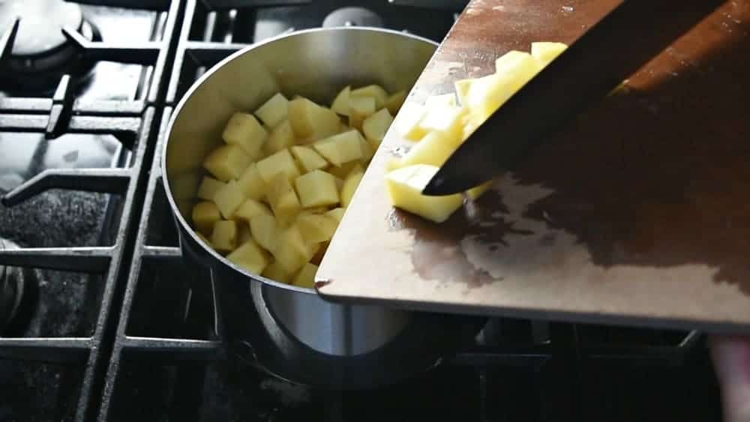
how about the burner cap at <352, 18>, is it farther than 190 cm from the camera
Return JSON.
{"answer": false}

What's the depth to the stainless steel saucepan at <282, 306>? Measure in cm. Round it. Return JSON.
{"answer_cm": 64}

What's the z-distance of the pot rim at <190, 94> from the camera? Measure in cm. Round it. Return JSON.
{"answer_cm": 74}

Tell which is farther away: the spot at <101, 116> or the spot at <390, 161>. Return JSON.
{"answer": "spot at <101, 116>"}

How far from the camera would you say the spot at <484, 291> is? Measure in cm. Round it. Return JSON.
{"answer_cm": 60}

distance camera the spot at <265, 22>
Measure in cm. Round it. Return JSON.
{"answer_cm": 91}

